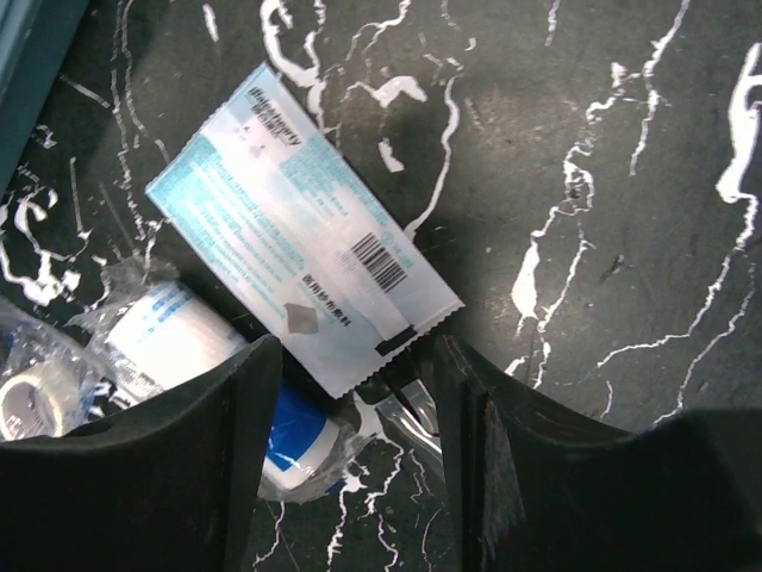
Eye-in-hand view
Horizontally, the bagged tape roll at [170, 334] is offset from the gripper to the left.
